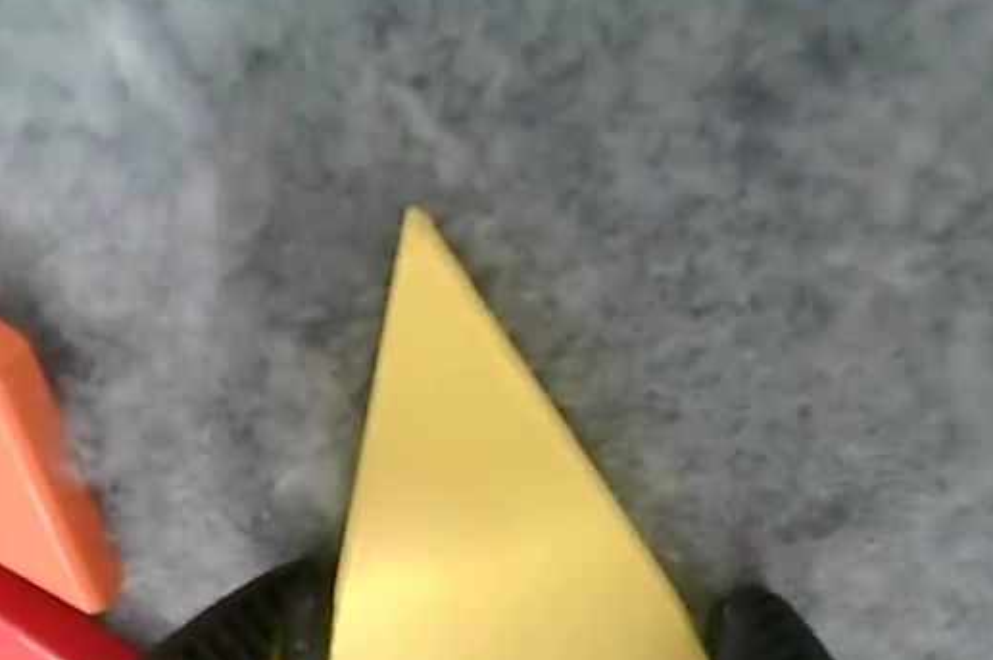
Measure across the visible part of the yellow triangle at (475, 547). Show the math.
Real span ≈ 4.0 cm
Edges: (348, 525), (669, 583)
Apparent span = √((669 − 348)² + (583 − 525)²) = 326 px
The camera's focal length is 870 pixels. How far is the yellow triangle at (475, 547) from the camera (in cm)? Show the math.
Depth = focal length × real span ÷ apparent span = 870 × 4.0 ÷ 326 = 10.7 cm
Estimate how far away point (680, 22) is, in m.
0.077
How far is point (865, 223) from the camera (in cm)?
8.5
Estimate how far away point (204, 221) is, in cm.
9.0
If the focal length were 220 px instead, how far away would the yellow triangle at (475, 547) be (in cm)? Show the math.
Depth = focal length × real span ÷ apparent span = 220 × 4.0 ÷ 326 = 2.7 cm
